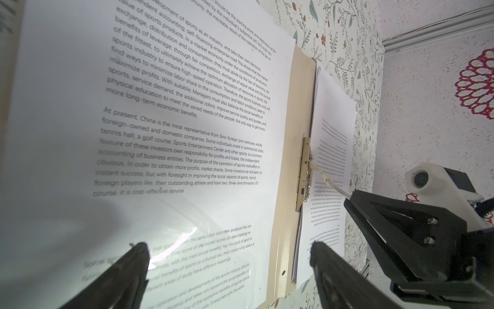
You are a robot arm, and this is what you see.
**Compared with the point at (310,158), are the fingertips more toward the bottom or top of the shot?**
The fingertips are closer to the bottom edge than the point at (310,158).

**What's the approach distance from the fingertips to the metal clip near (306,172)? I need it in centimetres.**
About 14.5 cm, forward only.

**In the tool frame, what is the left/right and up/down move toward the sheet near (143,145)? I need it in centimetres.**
Aligning the claw with the sheet near (143,145) in gripper coordinates takes 5.7 cm to the left and 4.2 cm up.

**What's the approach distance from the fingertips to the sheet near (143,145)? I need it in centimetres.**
About 4.2 cm, forward only.

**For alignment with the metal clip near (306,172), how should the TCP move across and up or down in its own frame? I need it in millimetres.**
Move 107 mm to the right and 45 mm down.

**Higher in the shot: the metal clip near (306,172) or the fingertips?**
The metal clip near (306,172) is higher in the shot.

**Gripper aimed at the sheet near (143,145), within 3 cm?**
No

